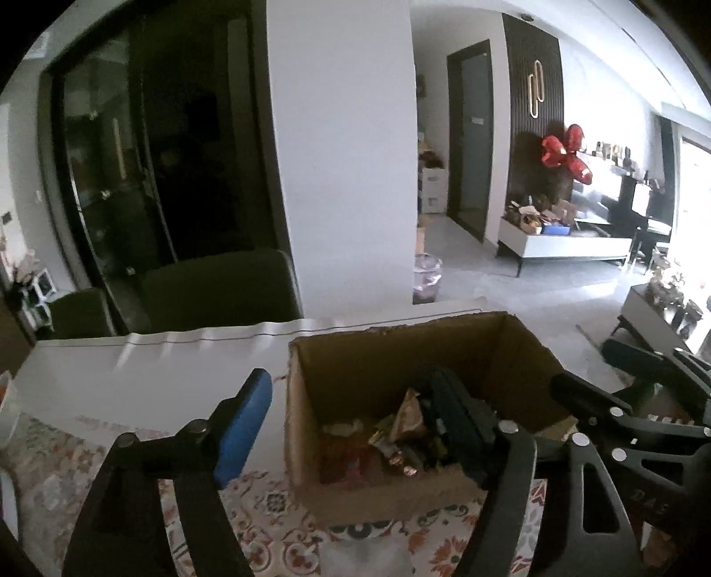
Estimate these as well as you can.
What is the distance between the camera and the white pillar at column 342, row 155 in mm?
1015 mm
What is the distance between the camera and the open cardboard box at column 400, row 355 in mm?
270 mm
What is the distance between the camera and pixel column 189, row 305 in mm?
529 mm
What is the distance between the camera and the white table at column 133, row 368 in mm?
406 mm
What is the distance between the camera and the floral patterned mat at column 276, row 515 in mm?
226 mm
